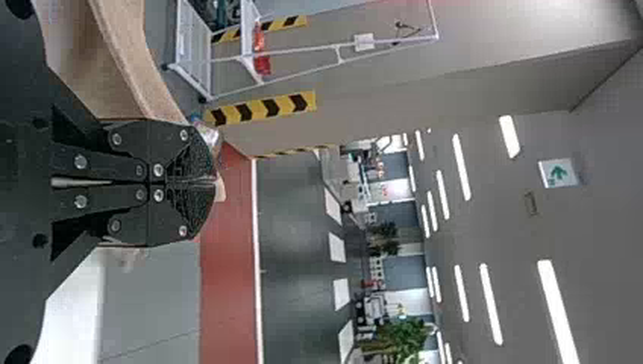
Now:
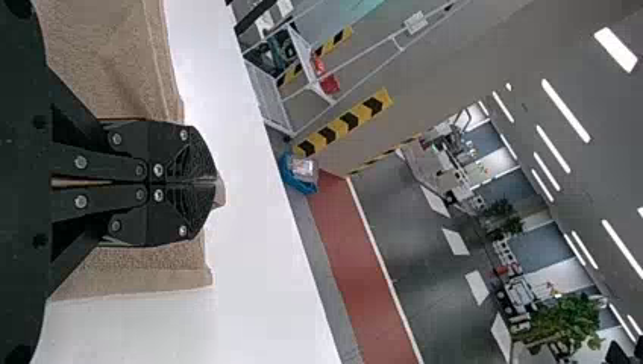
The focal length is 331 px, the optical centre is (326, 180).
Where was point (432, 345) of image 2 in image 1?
[279, 338]
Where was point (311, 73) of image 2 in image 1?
[248, 45]
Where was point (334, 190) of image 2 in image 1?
[234, 167]
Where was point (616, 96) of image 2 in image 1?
[497, 172]
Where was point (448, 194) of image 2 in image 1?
[346, 204]
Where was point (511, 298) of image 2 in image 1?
[366, 310]
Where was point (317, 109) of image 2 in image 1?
[242, 83]
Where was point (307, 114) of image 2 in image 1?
[230, 83]
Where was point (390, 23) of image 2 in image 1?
[343, 30]
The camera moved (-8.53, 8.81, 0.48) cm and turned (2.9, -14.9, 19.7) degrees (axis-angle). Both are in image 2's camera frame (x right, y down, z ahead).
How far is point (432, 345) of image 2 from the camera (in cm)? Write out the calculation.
In image 1: (279, 338)
Lens distortion: small
Without the rotation = (279, 338) rotated by (-2.9, 14.9, -19.7) degrees = (426, 354)
Shift in y = 354 - 345 = 9 px, too small to triangulate
Depth ≈ 296.1 cm
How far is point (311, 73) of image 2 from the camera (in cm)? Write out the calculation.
In image 1: (248, 45)
Lens distortion: small
Without the rotation = (248, 45) rotated by (-2.9, 14.9, -19.7) degrees = (299, 87)
Shift in y = 87 - 73 = 14 px
Pixels from centre = 87 - 180 = -93 px
Depth = (focal length * move down - pixels from centre * move ahead) / shift = (331 * 8.81 - (-93) * 0.48) / 14 = (2916.11 - (-44.64)) / 14 = 2960.75 / 14 = 211.5 cm
